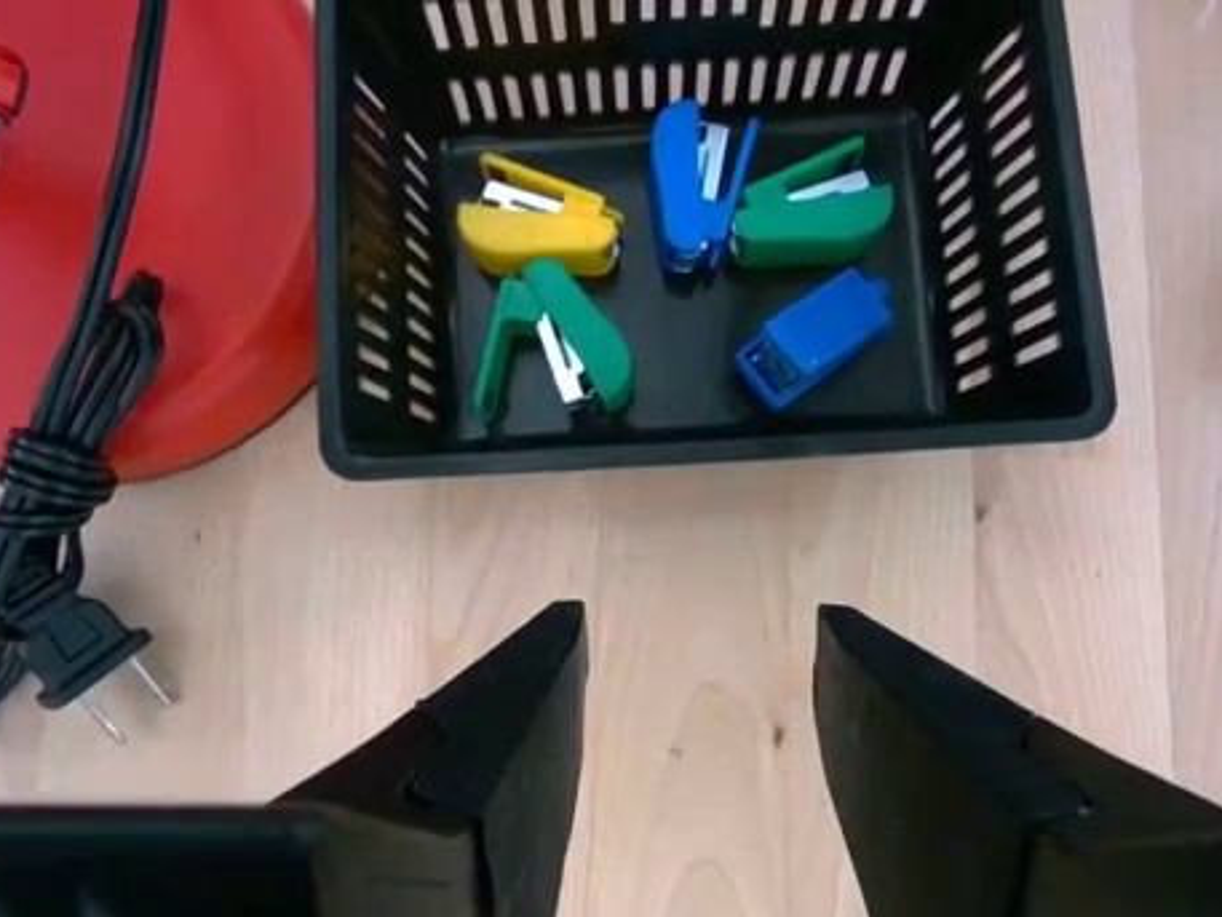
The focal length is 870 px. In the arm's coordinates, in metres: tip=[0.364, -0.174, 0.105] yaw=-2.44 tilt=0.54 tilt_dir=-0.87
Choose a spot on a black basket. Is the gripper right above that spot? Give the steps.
Black basket: at (455, 78)
Going straight down, the gripper lands at: (658, 647)
Gap right in the picture ≈ -0.050 m
Gap up in the picture ≈ 0.136 m
Picture right, in the arm's axes = (cos(yaw), sin(yaw)) = (cos(-2.44), sin(-2.44)) = (-0.764, -0.645)
Picture up, in the arm's axes = (-sin(yaw), cos(yaw)) = (0.645, -0.764)
Move = gap right * picture right + gap up * picture up = -0.050 * (-0.764, -0.645) + 0.136 * (0.645, -0.764) = (0.126, -0.072) m
Target = tip + move = (0.364, -0.174) + (0.126, -0.072) = (0.490, -0.246) m
Length of the move = sqrt(0.126^2 + (-0.072)^2) = 0.145 m
Lined up (within 0.02 m)? 0.145 >= 0.02, so no
